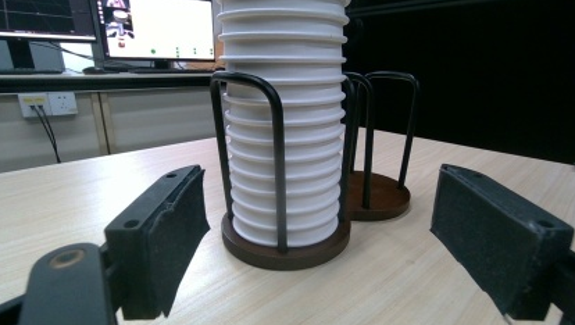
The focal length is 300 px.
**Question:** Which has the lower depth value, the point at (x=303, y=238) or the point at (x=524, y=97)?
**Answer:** the point at (x=303, y=238)

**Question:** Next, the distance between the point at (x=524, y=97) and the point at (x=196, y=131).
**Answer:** 55.4 inches

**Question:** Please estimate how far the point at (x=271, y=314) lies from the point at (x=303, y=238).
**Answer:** 2.3 inches

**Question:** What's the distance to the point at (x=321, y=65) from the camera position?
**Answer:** 7.3 inches

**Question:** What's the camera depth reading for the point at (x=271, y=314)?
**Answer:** 6.8 inches

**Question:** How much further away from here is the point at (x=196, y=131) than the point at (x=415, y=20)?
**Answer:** 33.3 inches

